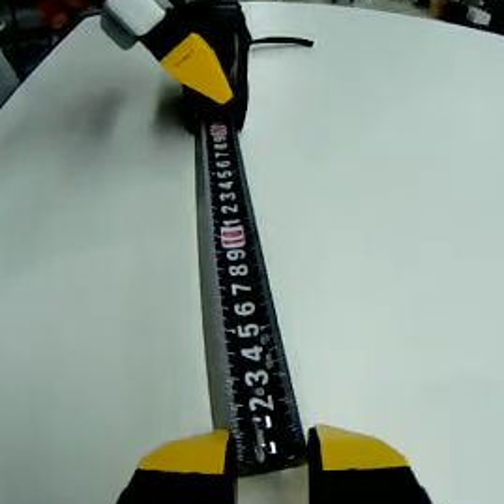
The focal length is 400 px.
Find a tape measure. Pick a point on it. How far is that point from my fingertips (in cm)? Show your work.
Where the fingertips would meet: pixel (289, 425), depth ≈ 12.5 cm
Tape measure: pixel (255, 407), depth ≈ 12.3 cm
Forward = object depth − fingertip depth = 12.3 − 12.5 = -0.2 cm
Right of the fingertips ≈ -1.1 cm
Down from the fingertips ≈ -0.8 cm
Total distance = √(forward² + right² + down²) = √((-0.2)² + (-1.1)² + (-0.8)²) = 1.4 cm
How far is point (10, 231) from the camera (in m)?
0.194
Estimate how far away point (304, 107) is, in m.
0.307
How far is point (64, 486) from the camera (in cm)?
11.2
